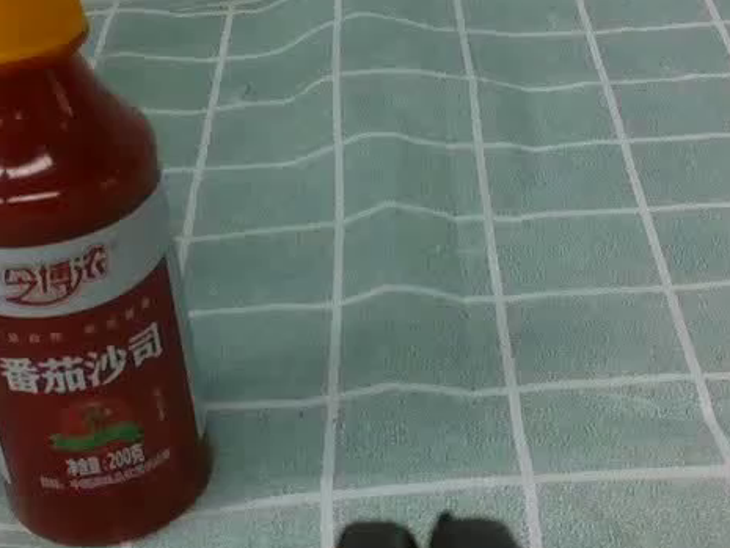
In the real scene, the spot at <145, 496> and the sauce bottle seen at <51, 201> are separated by 0.083 m, point to point.
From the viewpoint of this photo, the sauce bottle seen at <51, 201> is 0.288 m away.
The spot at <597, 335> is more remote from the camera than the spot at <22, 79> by 0.111 m.
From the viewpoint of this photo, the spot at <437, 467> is 0.352 m away.
